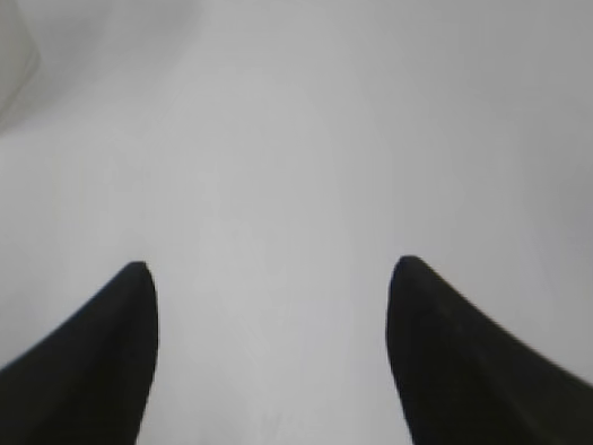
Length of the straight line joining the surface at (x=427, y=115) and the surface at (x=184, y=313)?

0.221 metres

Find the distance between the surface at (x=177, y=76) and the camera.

0.421 metres

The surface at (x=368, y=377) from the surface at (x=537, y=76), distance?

0.270 metres

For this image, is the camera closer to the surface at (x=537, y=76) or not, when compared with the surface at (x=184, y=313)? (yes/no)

no

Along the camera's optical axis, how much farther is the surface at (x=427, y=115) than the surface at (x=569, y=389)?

0.328 metres

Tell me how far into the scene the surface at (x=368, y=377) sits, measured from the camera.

0.307 metres

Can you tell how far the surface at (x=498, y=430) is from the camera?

0.070 metres

